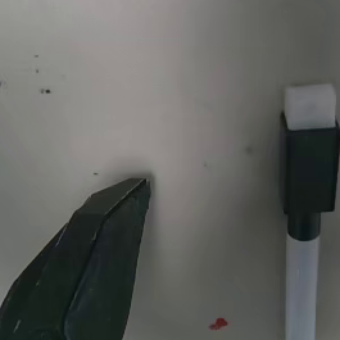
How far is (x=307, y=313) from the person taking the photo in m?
0.143

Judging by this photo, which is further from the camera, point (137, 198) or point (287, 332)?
point (287, 332)

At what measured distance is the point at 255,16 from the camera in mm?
100

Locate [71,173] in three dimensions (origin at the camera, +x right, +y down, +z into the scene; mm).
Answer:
(-23, 1, 124)

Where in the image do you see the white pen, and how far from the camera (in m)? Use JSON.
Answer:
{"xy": [312, 170], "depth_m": 0.113}

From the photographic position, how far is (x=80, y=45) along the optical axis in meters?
0.105

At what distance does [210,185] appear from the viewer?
0.409 ft

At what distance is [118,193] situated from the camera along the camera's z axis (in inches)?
4.47

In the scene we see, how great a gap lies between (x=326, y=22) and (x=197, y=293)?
8.4 centimetres

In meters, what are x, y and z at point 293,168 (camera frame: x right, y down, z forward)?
(0.028, 0.000, 0.113)

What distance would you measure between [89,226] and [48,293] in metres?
0.018

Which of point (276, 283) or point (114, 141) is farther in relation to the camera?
point (276, 283)

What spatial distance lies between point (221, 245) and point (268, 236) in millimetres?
13

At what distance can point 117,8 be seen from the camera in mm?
101

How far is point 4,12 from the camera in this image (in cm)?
10.2

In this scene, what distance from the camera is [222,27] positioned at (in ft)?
0.334

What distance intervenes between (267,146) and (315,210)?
2.0cm

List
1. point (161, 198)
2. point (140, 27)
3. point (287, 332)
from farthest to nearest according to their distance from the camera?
point (287, 332), point (161, 198), point (140, 27)
